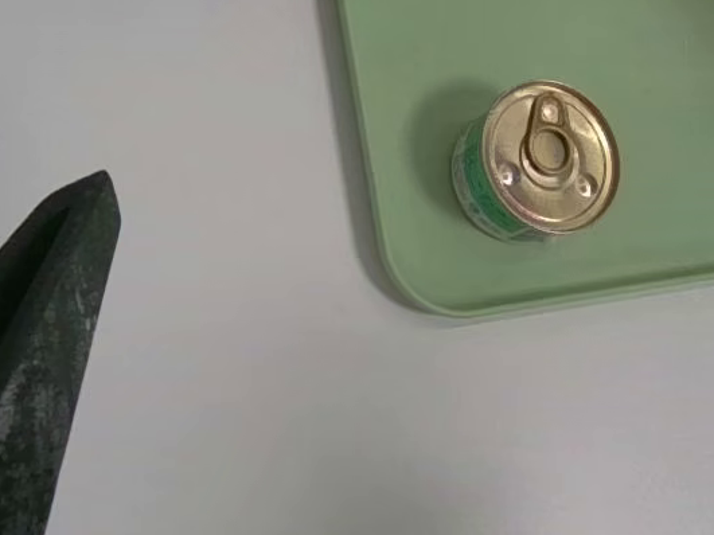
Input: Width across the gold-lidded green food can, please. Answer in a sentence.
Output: For the gold-lidded green food can, the width is 2.8 inches.
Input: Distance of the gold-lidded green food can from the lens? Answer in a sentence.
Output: The z-distance from the camera to the gold-lidded green food can is 14.1 inches.
